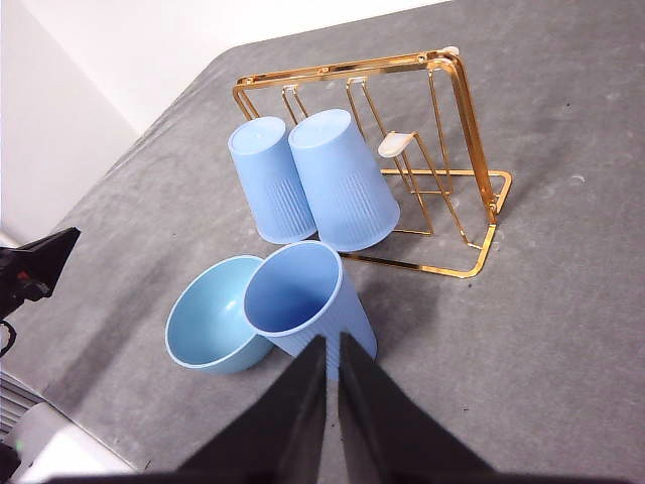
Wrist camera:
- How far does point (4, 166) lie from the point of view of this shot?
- 128.7 centimeters.
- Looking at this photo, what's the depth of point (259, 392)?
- 41.3 centimeters.
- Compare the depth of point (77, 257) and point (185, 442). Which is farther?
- Point (77, 257).
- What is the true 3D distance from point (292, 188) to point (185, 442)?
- 25.0 centimeters.
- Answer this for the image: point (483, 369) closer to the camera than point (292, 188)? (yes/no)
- Yes.
